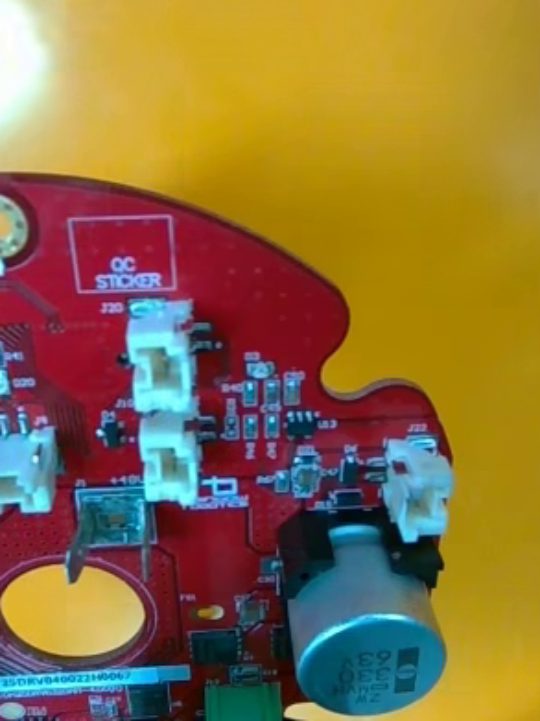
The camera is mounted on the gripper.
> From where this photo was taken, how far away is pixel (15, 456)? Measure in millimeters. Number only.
82
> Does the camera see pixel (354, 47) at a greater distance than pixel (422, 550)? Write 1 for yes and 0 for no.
1
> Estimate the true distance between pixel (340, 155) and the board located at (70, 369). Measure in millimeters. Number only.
71
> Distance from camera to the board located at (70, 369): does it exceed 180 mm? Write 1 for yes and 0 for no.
0
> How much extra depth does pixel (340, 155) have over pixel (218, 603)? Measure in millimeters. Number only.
33
